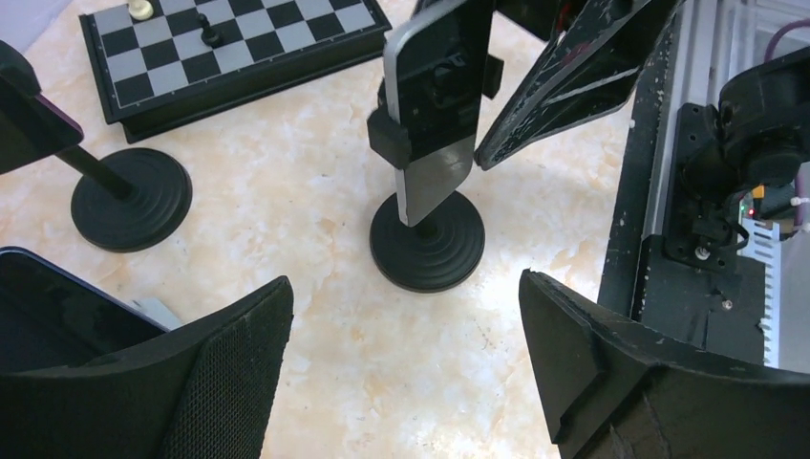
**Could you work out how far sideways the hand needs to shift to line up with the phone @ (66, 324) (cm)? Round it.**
22 left

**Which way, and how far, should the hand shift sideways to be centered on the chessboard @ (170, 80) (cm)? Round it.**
26 left

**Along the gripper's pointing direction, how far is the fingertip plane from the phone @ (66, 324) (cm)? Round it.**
4

